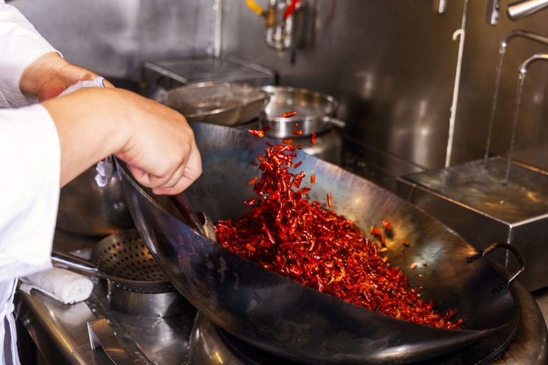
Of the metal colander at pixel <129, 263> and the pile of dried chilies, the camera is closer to the pile of dried chilies.
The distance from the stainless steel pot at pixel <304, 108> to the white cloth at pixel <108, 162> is 3.0 ft.
